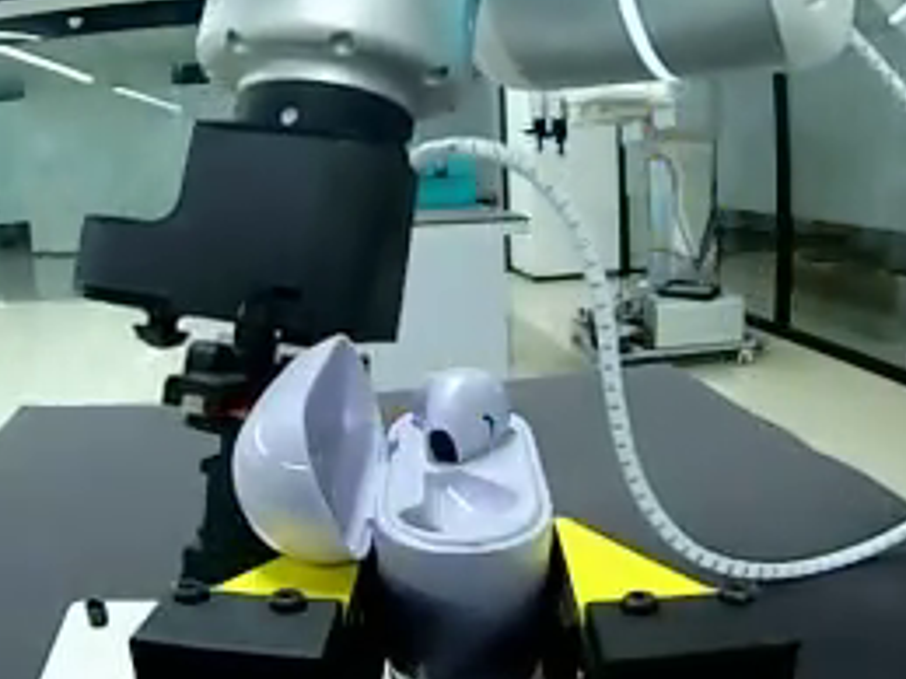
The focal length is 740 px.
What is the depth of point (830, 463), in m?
0.485
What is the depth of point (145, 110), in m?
4.750
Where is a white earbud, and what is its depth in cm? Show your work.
Location: (463, 404)
Edges: (465, 369), (465, 460)
Span in the image = 460 − 369 = 91 px
Actual span ≈ 1.4 cm
Distance from the camera = focal length × actual span ÷ span in the image = 740 × 1.4 ÷ 91 = 11.4 cm
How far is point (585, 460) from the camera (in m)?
0.530
